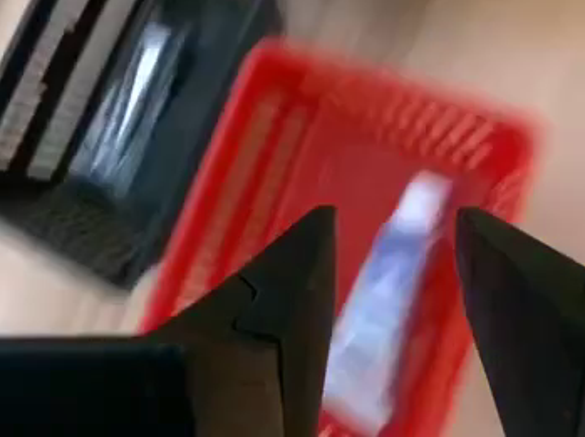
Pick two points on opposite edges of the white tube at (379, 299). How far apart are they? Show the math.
True size ~ 2.7 cm
Opposite edges: (351, 292), (413, 308)
Size in the image = sqrt((413 - 351)**2 + (308 - 292)**2) = 64 px
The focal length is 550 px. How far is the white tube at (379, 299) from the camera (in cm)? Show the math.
Distance from the camera = focal length * true size / size in the image = 550 * 2.7 / 64 = 23.2 cm
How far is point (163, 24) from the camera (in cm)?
29.3
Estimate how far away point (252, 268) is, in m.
0.078
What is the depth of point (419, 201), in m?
0.231
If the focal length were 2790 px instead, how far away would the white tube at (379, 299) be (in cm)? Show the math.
Distance from the camera = focal length * true size / size in the image = 2790 * 2.7 / 64 = 117.7 cm
